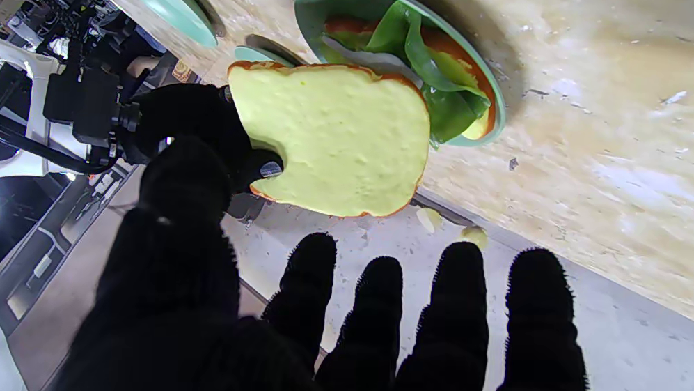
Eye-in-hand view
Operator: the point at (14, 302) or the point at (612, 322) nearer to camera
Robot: The point at (612, 322)
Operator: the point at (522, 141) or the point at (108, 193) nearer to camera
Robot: The point at (522, 141)
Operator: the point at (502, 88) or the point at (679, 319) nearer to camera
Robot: The point at (502, 88)
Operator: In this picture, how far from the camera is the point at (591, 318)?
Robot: 52.3 centimetres
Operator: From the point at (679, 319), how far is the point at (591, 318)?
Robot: 9.3 centimetres
